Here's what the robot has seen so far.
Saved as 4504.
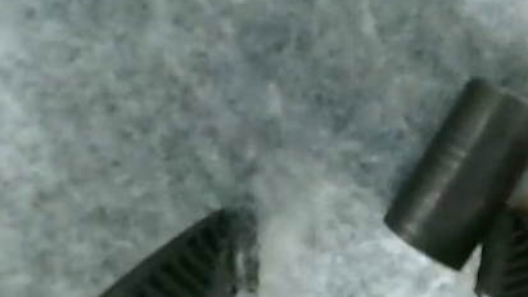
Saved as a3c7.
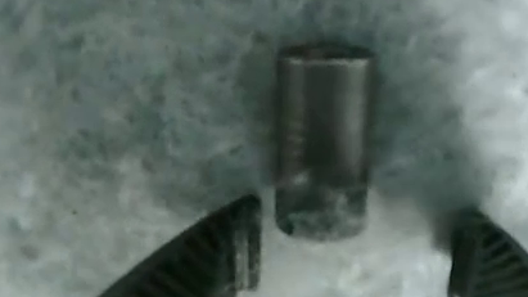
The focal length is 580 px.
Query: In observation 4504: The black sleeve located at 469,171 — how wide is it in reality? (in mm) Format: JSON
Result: {"value_mm": 18}
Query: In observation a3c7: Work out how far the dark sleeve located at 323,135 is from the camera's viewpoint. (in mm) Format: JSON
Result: {"value_mm": 104}
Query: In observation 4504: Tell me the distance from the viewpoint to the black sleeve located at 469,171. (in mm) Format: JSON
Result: {"value_mm": 108}
